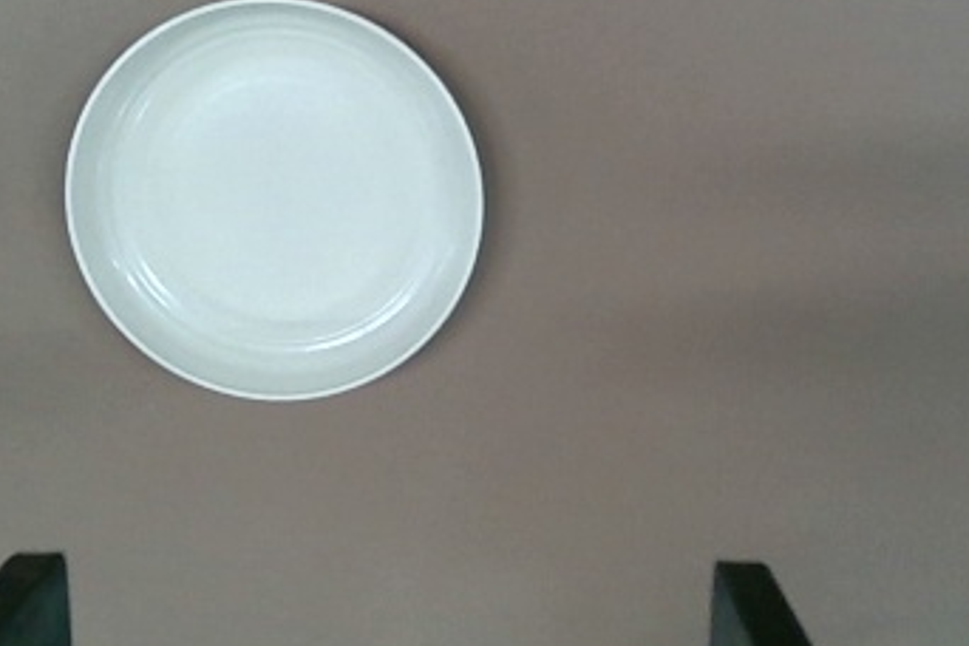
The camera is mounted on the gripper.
After a 91 cm push forward along its pointing axis, is the end effector still shy of the plate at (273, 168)?
No.
how far should the hand go to the side and up or down to be in front of the plate
Needs 8.3 cm left and 2.6 cm up to point at the plate.
